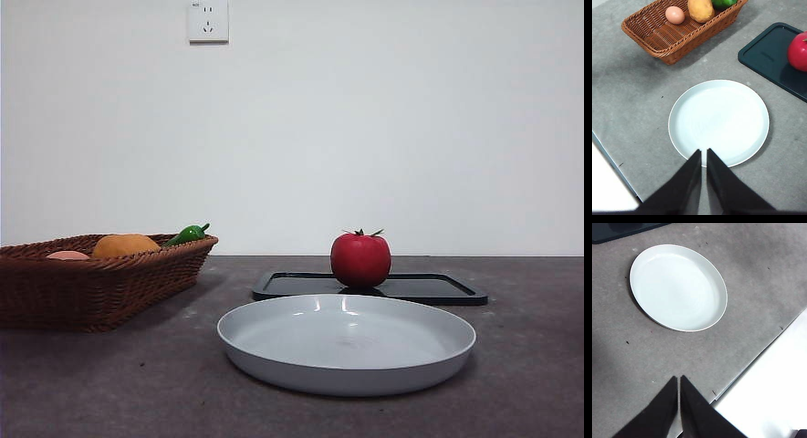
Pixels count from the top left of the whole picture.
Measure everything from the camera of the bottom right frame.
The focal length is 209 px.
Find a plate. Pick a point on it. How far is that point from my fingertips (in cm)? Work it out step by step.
Where the fingertips would meet: at (680, 382), depth ≈ 12.3 cm
Plate: at (678, 287), depth ≈ 39.9 cm
Ahead = object depth − fingertip depth = 39.9 − 12.3 = 27.6 cm
Right of the fingertips ≈ -0.2 cm
Down from the fingertips ≈ -11.3 cm
Total distance = √(ahead² + right² + down²) = √(27.6² + (-0.2)² + (-11.3)²) = 29.8 cm
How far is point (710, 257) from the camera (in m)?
0.467
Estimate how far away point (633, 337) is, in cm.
33.3
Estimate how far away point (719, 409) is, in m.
0.337
